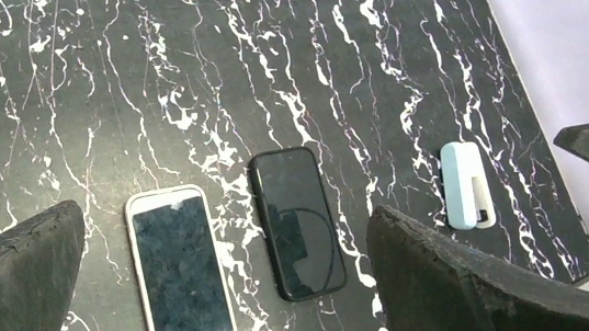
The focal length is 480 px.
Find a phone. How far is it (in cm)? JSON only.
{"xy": [180, 273], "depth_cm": 41.9}
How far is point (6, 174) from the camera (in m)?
0.40
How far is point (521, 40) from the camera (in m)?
0.71
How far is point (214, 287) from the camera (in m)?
0.43
